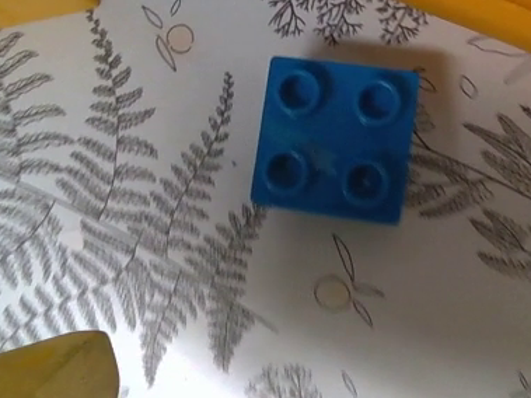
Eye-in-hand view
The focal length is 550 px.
Width of the blue brick greater than 6 centimeters? Answer yes or no.
Answer: No.
